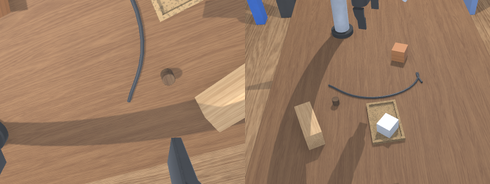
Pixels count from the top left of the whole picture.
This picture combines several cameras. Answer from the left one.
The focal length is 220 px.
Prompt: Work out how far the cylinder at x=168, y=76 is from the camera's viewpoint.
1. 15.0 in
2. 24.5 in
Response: 1

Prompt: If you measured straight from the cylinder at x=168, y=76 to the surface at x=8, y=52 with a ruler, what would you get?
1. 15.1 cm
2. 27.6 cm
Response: 2

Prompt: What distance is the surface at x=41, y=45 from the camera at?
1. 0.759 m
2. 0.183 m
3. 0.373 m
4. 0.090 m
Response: 3

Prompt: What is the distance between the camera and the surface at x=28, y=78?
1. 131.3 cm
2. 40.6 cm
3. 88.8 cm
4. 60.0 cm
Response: 2

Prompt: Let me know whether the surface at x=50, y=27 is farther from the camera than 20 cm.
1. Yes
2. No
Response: 1

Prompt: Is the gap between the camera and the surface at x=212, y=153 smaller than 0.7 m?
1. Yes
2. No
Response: 2

